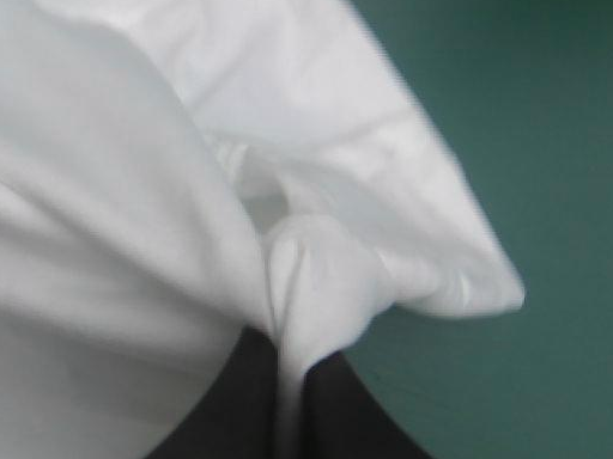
Depth to the surface at (538, 267), please. 33.4 cm
How far off is the surface at (577, 196) from the surface at (534, 338)? 8.3 cm
Does the surface at (139, 448) or the surface at (577, 196) sit farther from the camera? The surface at (577, 196)
At what distance from the camera does the surface at (468, 319) appear? 32.7 cm
Between the surface at (538, 141) and the surface at (468, 319), how far is it? 10.7 cm
Work out how far the surface at (584, 230) is from the surface at (538, 267). 3.4 cm
Quick one: depth of the surface at (538, 141)? 33.8 cm
